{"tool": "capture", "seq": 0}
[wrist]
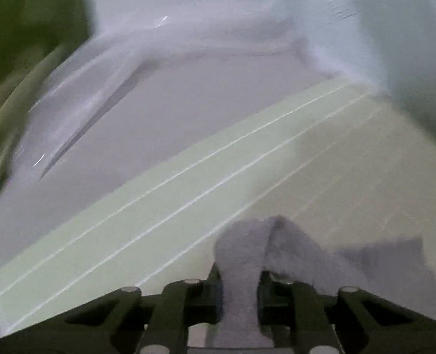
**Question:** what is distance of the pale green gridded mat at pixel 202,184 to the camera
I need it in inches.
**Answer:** 12.5 inches

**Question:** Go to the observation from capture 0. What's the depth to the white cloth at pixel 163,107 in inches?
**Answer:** 15.6 inches

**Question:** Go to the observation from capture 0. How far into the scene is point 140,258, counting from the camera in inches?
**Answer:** 10.2 inches

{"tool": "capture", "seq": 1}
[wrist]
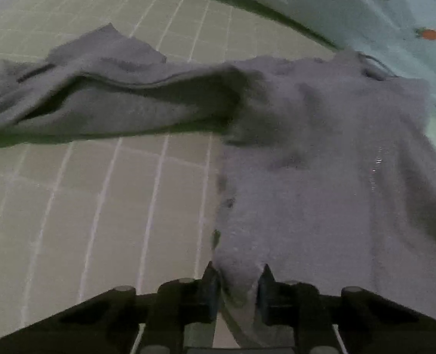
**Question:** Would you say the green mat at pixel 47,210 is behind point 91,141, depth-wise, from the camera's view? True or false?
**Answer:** false

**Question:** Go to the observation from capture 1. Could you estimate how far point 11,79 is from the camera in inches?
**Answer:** 8.0 inches

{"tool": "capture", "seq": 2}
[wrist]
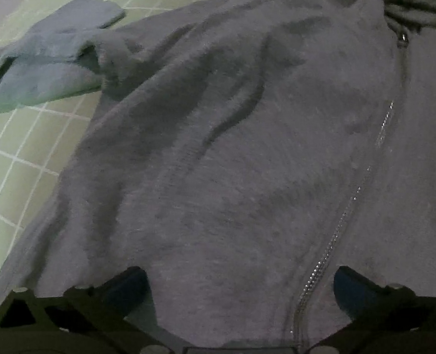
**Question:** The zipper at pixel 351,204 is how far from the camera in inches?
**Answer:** 6.6 inches

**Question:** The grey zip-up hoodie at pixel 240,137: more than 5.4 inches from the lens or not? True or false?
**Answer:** true

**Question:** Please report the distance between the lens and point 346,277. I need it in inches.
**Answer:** 4.5 inches

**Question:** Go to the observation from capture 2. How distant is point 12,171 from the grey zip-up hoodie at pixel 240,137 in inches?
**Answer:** 7.5 inches

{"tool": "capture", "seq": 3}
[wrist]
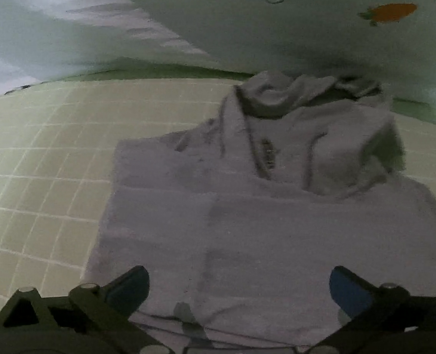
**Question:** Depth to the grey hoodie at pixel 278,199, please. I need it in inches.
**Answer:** 10.0 inches

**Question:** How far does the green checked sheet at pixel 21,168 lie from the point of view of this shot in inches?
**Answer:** 12.1 inches

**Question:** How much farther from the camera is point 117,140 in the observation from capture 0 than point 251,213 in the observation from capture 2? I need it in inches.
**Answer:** 7.4 inches

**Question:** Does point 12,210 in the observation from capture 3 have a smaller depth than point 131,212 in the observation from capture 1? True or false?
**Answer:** false

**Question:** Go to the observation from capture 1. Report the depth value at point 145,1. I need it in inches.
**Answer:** 14.6 inches

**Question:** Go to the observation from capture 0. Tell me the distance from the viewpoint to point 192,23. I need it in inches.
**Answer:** 19.4 inches

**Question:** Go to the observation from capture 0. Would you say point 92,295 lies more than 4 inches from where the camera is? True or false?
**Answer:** true

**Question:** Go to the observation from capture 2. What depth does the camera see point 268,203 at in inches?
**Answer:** 6.7 inches

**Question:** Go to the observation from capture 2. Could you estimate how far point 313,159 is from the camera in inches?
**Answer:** 7.1 inches

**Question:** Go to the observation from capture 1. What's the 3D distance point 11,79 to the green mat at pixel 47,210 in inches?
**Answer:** 5.2 inches

